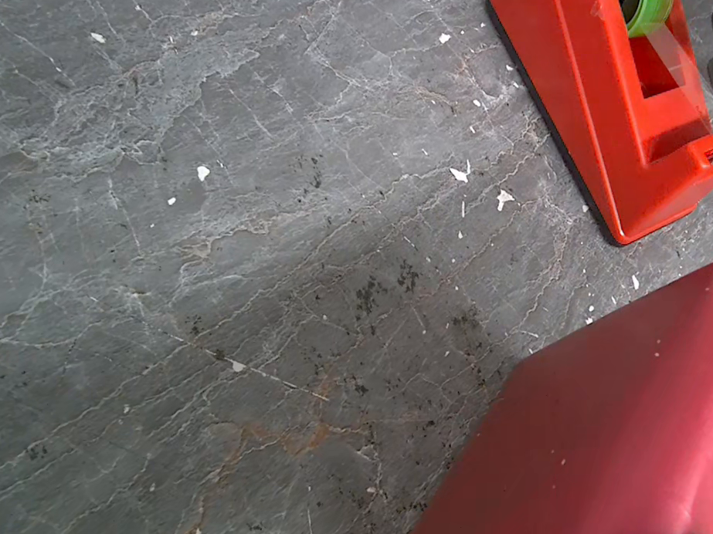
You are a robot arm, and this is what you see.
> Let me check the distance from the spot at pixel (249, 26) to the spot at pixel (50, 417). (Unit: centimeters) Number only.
17.3
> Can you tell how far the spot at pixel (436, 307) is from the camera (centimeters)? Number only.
23.1
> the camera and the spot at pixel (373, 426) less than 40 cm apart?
yes
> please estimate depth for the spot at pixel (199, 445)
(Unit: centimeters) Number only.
20.8
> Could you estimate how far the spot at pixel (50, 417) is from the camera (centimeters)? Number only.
20.9
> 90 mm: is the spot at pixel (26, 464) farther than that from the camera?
yes
